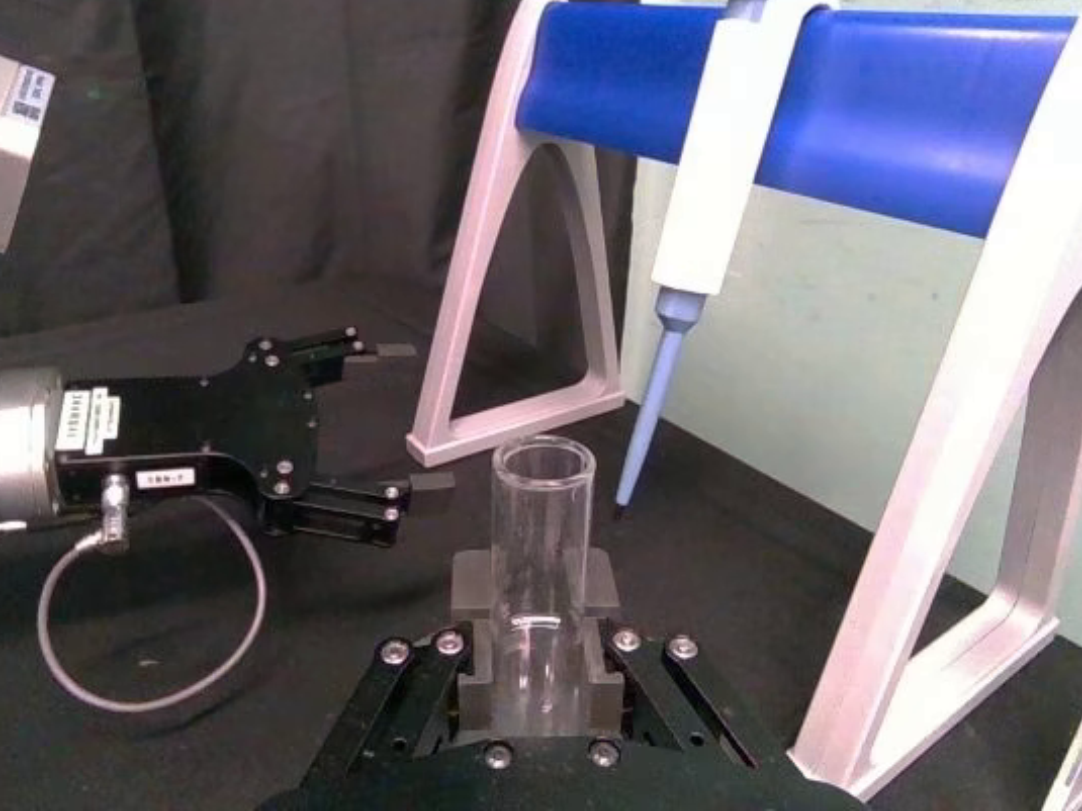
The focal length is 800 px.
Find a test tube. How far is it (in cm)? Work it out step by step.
Pixel: (541, 472)
Edge pixels: (494, 585), (583, 585)
Apparent size = 583 - 494 = 89 px
Physical size ≈ 1.6 cm
Distance = focal length · physical size / apparent size = 800 · 1.6 / 89 = 14.4 cm
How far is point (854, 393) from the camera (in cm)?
75.8
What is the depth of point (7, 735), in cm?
31.8
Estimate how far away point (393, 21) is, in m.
0.733
